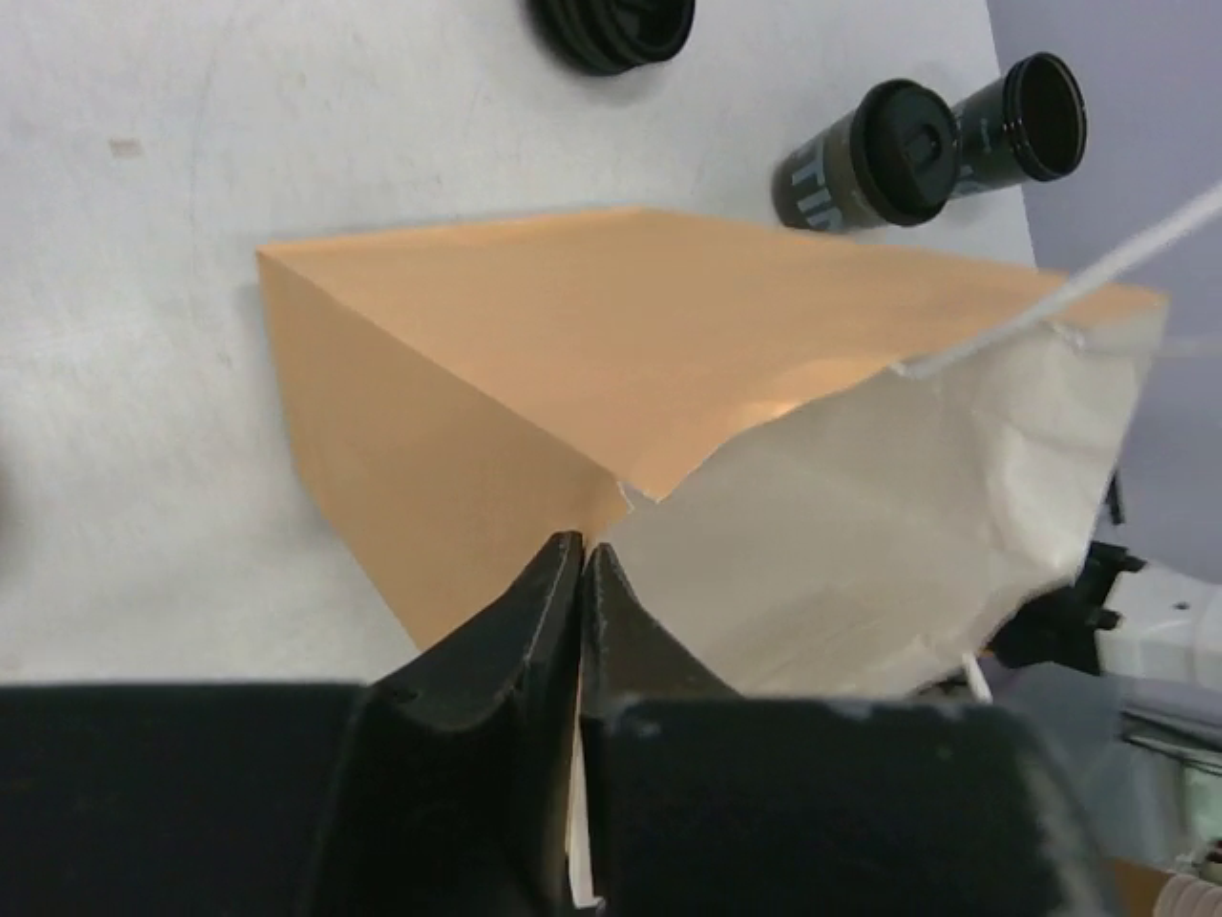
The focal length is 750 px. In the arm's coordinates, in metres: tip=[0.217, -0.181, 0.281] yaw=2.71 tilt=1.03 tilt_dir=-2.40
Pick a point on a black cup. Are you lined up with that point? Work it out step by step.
Black cup: pixel (881, 167)
Where the gripper would land if lowered vertically: (472, 536)
Error right in the image ≈ 0.298 m
Error up in the image ≈ 0.208 m
Image right, in the arm's axes = (cos(yaw), sin(yaw)) = (cos(2.71), sin(2.71)) = (-0.908, 0.418)
Image up, in the arm's axes = (-sin(yaw), cos(yaw)) = (-0.418, -0.908)
Move = error right × image right + error up × image up = 0.298 × (-0.908, 0.418) + 0.208 × (-0.418, -0.908) = (-0.358, -0.064) m
Target = tip + move = (0.217, -0.181) + (-0.358, -0.064) = (-0.141, -0.245) m
Distance to move = √((-0.358)² + (-0.064)²) = 0.364 m
Lined up (within 0.02 m)? 0.364 ≥ 0.02, so no
